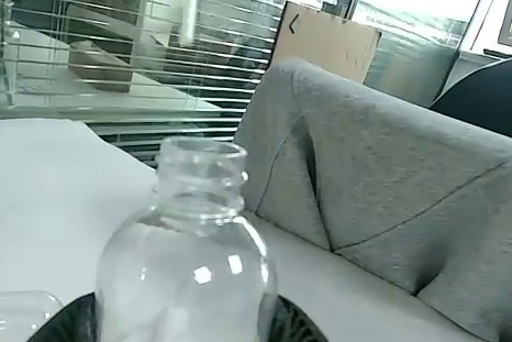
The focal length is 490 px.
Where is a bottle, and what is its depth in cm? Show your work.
Position in the image: (186, 334)
Edges: (98, 316), (269, 325)
Apparent size = sqrt((269 - 98)**2 + (325 - 316)**2) = 171 px
True size ~ 4.2 cm
Distance from the camera = focal length * true size / apparent size = 490 * 4.2 / 171 = 12.0 cm
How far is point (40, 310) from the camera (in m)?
0.342
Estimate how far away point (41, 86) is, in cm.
80.0
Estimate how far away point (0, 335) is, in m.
0.313
